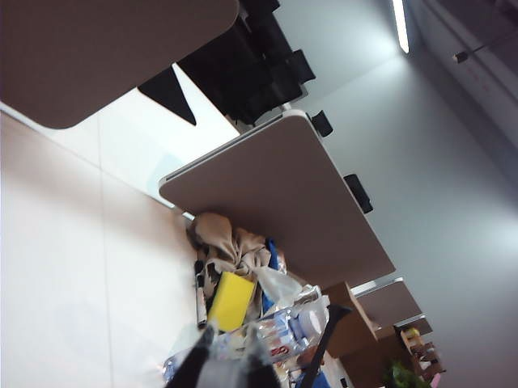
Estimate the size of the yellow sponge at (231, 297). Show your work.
Actual span ≈ 9.9 cm
Opposite edges: (221, 329), (239, 277)
Span in pixels = sqrt((239 - 221)^2 + (329 - 277)^2) = 55 px
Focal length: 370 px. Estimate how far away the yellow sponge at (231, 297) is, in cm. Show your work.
Depth = focal length * actual span / span in pixels = 370 * 9.9 / 55 = 66.6 cm
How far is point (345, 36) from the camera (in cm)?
555.1
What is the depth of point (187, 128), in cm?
110.8
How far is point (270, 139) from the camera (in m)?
0.669
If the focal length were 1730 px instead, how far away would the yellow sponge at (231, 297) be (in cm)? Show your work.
Depth = focal length * actual span / span in pixels = 1730 * 9.9 / 55 = 311.4 cm
